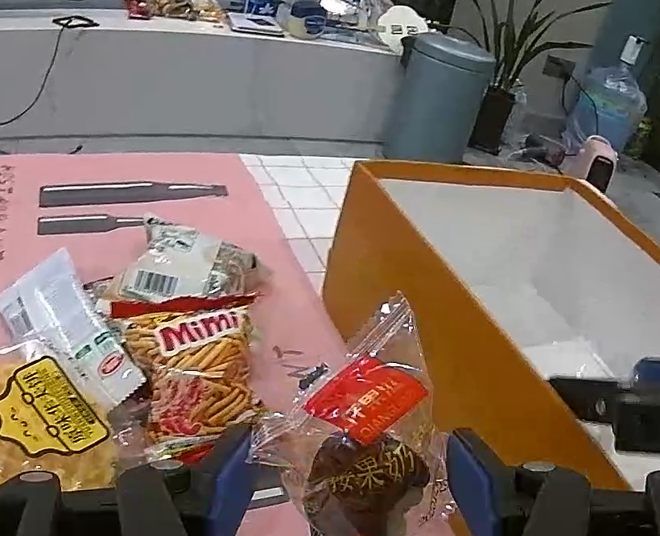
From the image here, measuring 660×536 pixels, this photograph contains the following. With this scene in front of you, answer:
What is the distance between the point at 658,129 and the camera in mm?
2450

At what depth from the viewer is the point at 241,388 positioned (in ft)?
0.991

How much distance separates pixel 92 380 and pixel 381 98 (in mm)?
1564

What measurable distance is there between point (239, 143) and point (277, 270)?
1.240 meters

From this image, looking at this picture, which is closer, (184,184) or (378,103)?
(184,184)

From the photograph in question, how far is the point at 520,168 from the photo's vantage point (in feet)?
6.552

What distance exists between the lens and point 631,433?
0.585 feet

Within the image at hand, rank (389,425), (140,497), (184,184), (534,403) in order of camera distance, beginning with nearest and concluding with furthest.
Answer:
(140,497) → (389,425) → (534,403) → (184,184)

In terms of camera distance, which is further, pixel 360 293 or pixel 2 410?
pixel 360 293

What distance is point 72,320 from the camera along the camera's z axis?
0.328 meters

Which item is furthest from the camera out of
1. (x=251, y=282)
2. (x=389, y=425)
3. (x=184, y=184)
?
(x=184, y=184)

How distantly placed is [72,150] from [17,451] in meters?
1.344

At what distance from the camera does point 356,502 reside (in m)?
0.132

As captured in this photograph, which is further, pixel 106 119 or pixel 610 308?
pixel 106 119

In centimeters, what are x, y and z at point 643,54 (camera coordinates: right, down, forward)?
(136.9, -96.5, 229.4)

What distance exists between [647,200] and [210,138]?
162.8 centimetres

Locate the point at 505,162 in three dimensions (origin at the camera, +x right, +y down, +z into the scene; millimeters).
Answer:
(598, -368, 1995)

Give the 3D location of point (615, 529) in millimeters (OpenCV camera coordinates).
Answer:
(47, 43, 85)

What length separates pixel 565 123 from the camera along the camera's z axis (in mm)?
2375

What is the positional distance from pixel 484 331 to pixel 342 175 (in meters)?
0.385

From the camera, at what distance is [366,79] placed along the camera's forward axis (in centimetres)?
168.0

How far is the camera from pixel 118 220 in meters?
0.472

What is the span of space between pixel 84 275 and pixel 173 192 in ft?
0.460
